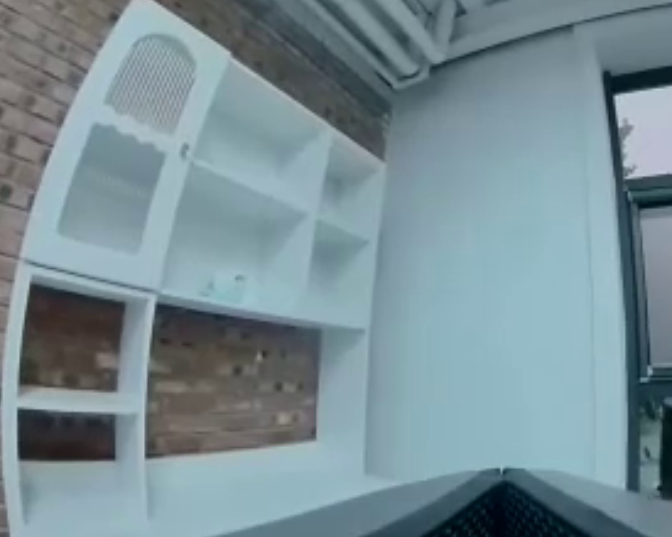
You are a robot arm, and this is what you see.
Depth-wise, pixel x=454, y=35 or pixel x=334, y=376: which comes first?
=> Pixel x=334, y=376
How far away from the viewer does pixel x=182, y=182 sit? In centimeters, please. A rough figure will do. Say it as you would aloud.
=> Ninety-three centimetres
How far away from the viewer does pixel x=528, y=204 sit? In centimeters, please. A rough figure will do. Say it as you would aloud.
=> One hundred twenty-seven centimetres
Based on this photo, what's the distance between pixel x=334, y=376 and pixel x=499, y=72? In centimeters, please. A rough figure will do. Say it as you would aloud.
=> One hundred fifty-three centimetres
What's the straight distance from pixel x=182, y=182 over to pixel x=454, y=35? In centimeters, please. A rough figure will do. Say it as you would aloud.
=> One hundred fifty centimetres
